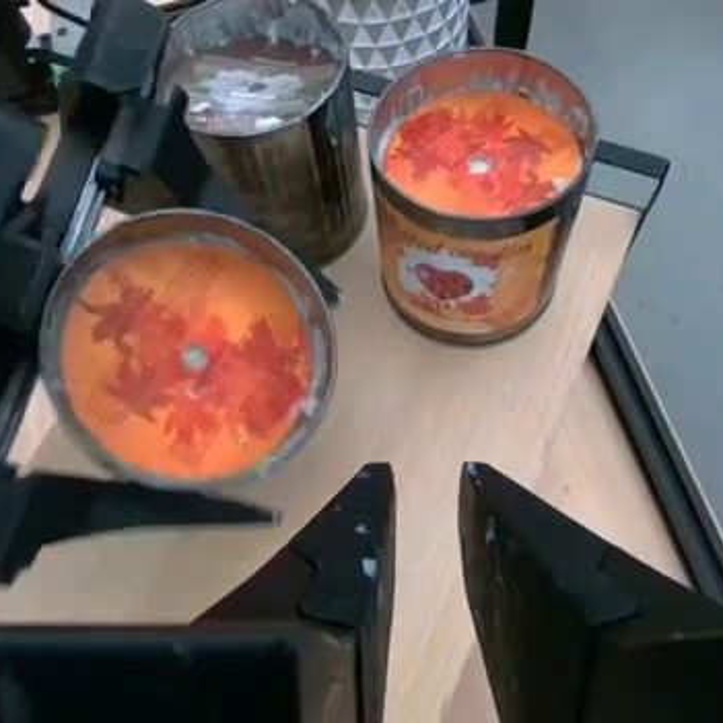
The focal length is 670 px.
1. Which way should the orange jar candle seen at (190, 353) slide to reach the nearer side edge of the photo, left or right?
Options: left | right
left
2. Hand placement for shoving the orange jar candle seen at (190, 353) toward the gripper: right or left side of it, from the camera's view?
Options: right | left
left
